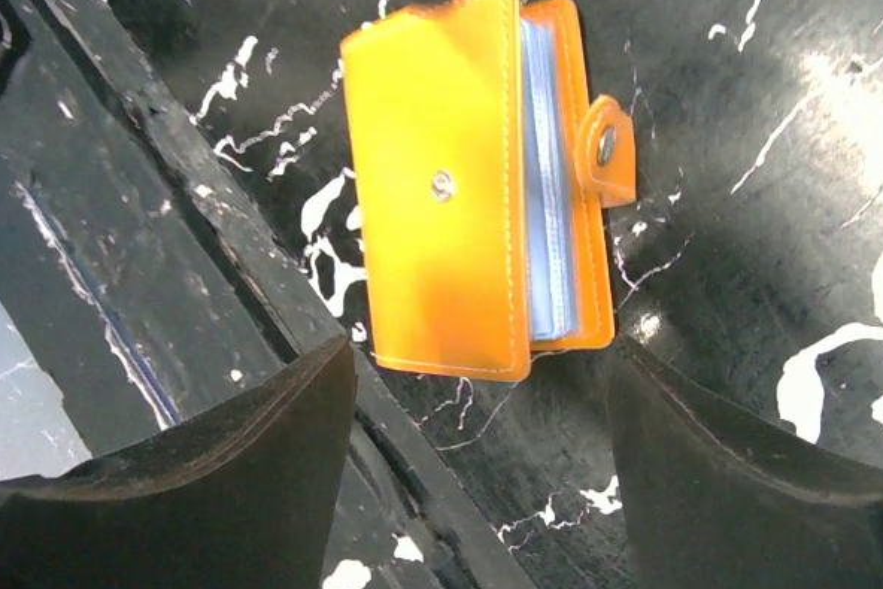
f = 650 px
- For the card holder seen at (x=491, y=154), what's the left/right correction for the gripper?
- Right by 0.4 cm
